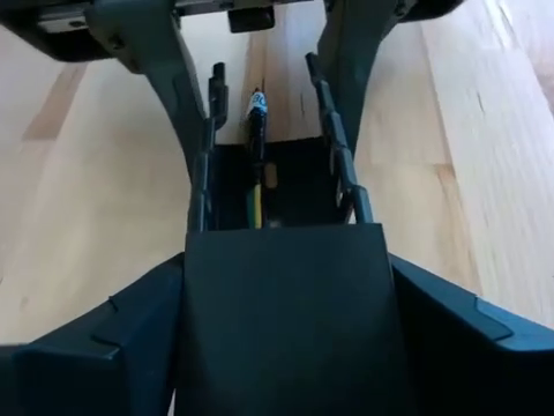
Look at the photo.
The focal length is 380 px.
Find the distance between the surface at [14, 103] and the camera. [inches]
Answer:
7.8
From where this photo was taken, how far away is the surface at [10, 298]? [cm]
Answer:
14.2
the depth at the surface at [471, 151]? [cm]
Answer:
16.0
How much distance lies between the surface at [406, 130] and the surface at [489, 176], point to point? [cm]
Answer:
3.8
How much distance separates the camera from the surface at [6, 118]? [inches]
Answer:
7.6
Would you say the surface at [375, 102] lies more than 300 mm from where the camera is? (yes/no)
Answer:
No
